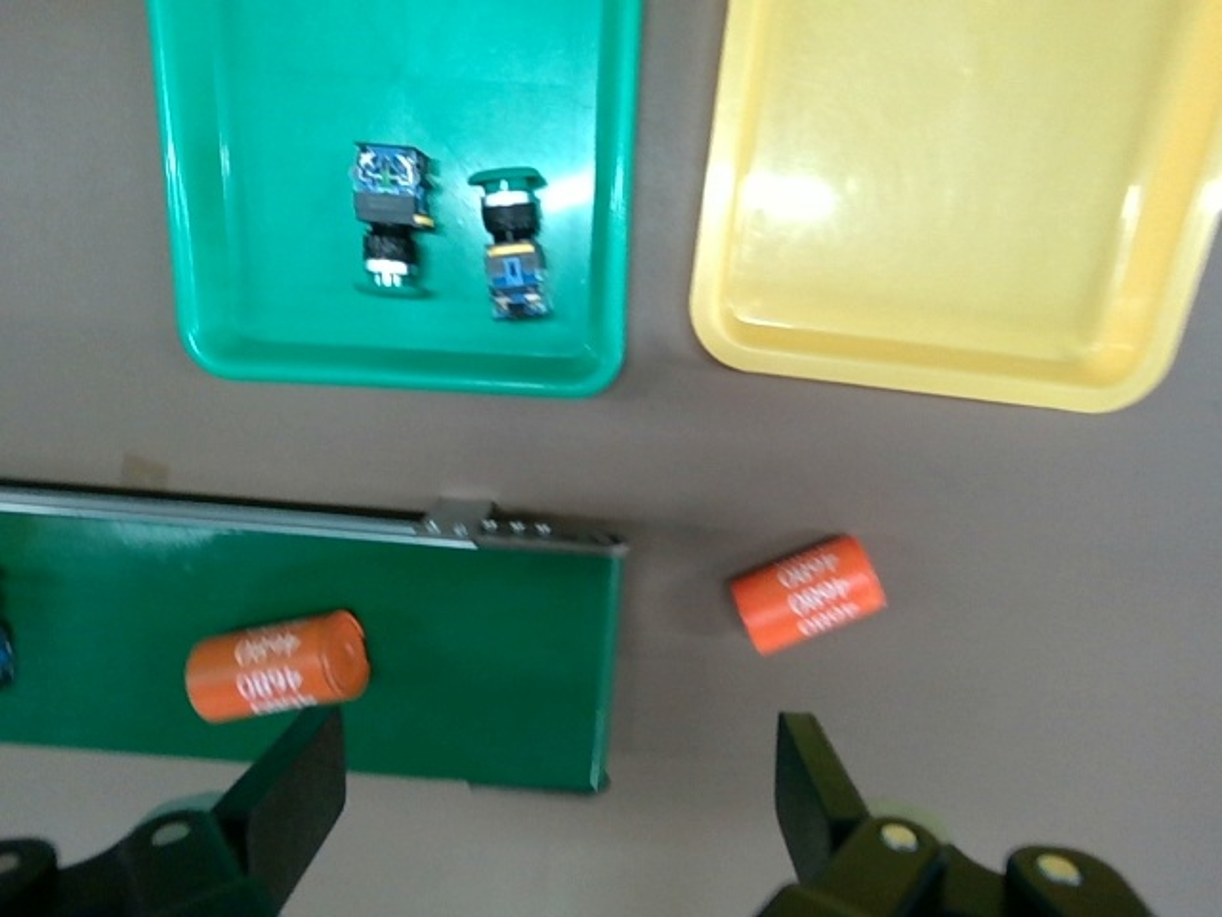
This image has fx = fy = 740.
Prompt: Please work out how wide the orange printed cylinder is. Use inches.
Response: 1.9

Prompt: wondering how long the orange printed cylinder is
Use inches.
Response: 3.3

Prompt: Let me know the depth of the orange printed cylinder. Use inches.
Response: 17.0

